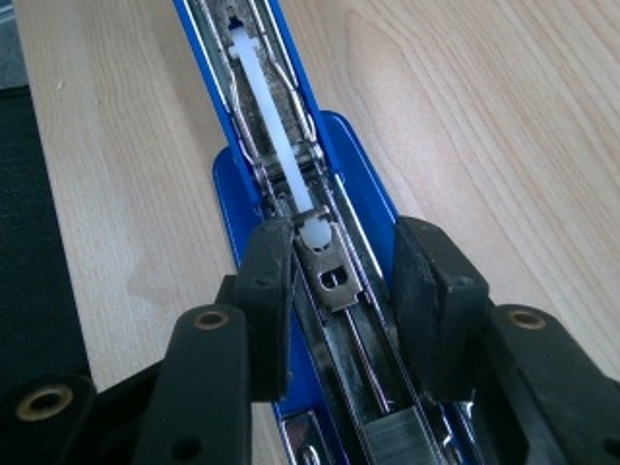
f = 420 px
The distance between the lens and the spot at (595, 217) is 13.1 centimeters.
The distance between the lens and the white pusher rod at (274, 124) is 9.9 centimeters.
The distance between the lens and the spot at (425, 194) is 13.9 centimeters.
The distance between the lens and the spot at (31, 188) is 20.5 centimeters.
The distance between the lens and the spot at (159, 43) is 16.7 centimeters.
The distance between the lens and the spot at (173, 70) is 16.2 centimeters.
